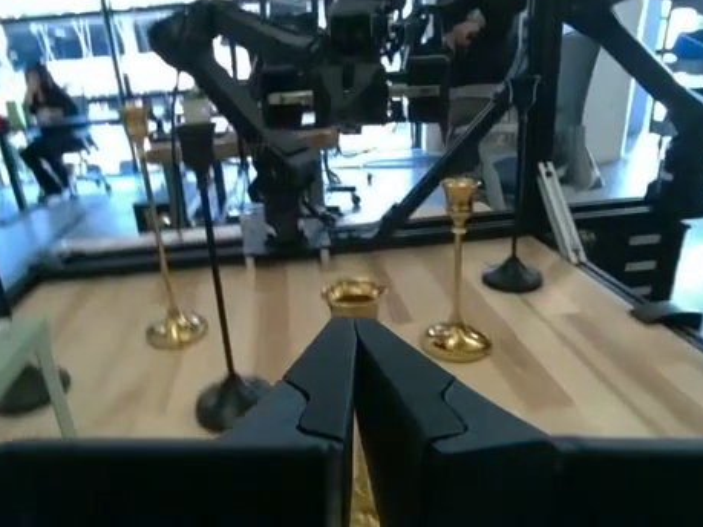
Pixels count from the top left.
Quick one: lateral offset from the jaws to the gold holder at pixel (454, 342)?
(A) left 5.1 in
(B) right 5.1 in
(B)
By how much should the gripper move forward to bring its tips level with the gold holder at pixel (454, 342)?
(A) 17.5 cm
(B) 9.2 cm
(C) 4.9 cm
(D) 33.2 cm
(D)
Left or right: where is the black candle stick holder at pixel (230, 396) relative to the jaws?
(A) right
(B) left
(B)
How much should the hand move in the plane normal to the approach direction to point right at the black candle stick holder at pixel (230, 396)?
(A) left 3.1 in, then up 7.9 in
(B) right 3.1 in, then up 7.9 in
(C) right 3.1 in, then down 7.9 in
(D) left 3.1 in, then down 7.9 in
(D)
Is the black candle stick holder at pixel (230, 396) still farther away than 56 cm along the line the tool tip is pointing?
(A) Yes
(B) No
(B)
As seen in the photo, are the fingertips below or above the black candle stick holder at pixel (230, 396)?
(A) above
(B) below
(A)
